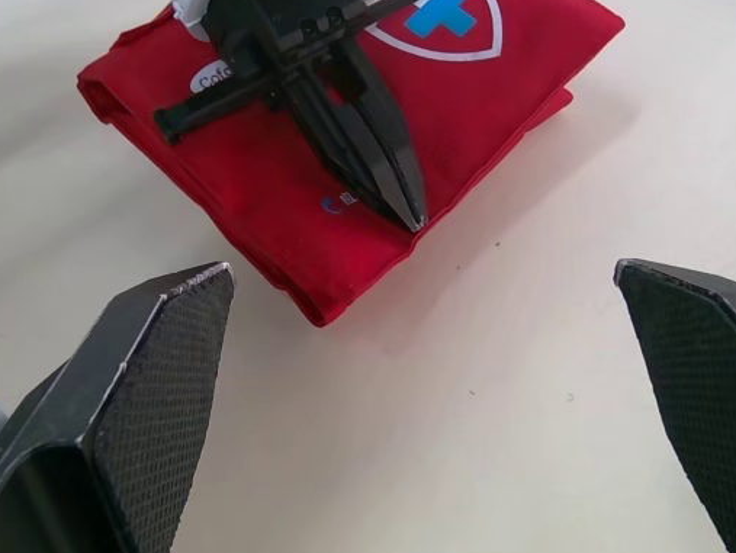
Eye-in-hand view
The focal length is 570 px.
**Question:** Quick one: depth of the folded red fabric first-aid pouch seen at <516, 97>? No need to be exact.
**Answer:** 0.24 m.

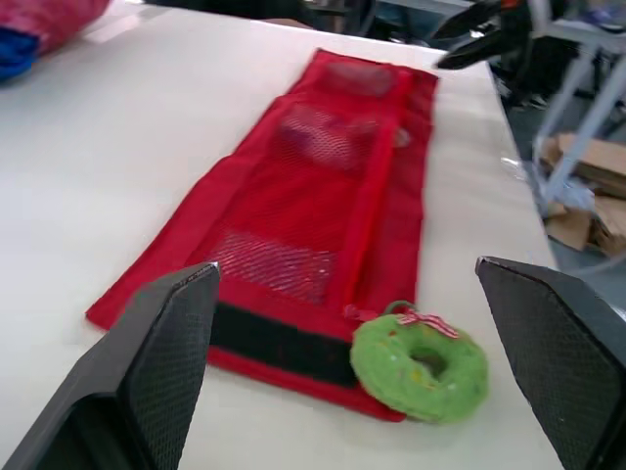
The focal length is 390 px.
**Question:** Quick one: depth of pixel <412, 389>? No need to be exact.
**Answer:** 0.18 m.

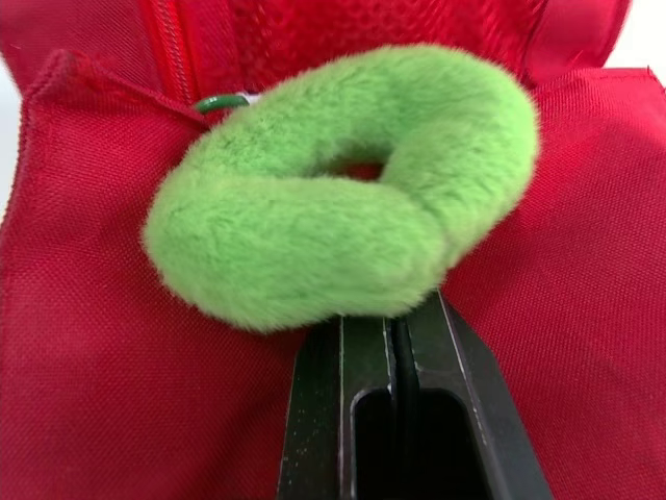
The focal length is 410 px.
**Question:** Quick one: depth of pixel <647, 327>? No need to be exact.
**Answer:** 0.08 m.

